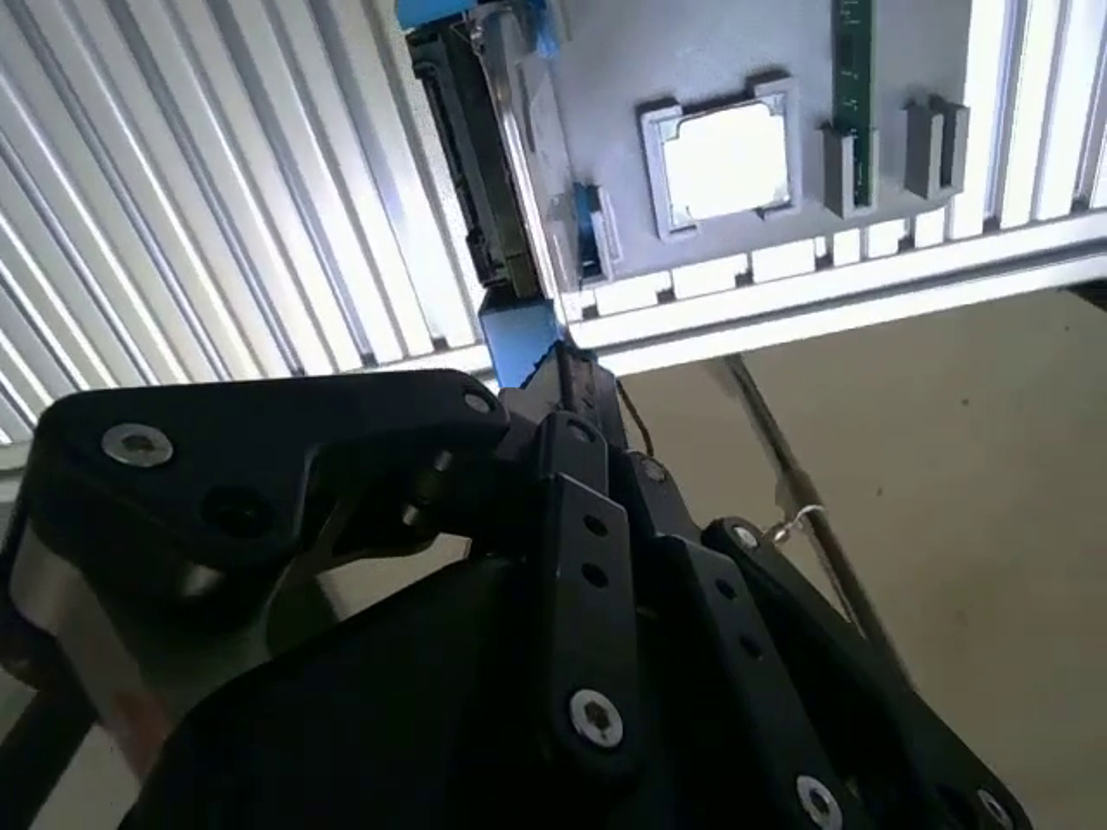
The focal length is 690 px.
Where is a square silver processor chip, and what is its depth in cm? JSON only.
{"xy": [716, 163], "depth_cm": 29.2}
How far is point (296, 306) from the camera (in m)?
0.353
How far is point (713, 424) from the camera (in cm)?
133.5
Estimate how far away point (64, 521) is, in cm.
6.7
